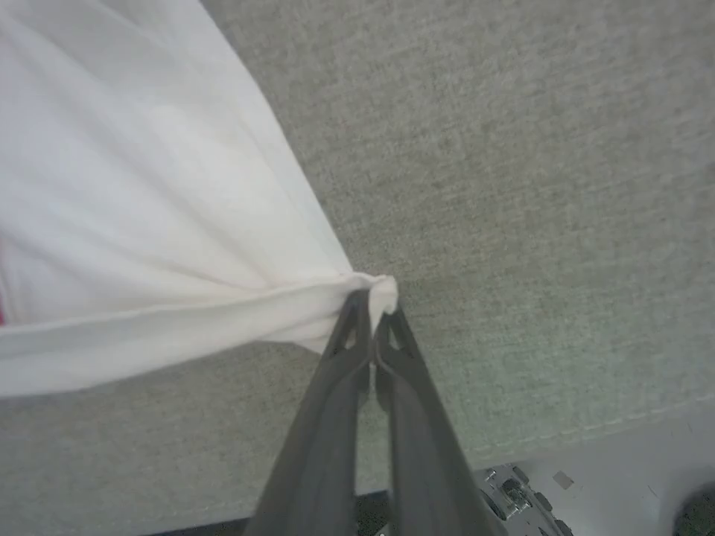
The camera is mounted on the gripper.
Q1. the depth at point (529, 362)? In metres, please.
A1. It's about 0.131m away.

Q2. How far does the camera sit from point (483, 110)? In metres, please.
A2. The camera is 0.121m from point (483, 110).

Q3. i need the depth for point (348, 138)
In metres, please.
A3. Close to 0.128m.

